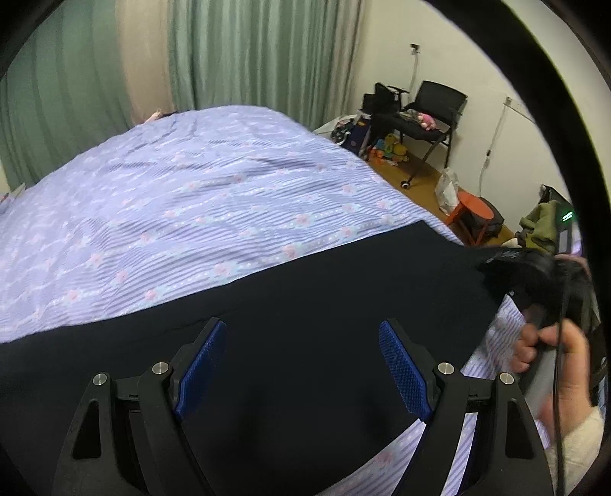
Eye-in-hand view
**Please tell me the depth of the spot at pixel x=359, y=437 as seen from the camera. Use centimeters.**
About 11.2 cm

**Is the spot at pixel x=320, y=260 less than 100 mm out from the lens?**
No

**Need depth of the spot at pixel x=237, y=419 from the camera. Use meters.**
About 0.115 m

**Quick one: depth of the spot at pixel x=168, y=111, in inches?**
About 44.3 in

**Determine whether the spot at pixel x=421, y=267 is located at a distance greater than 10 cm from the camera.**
Yes

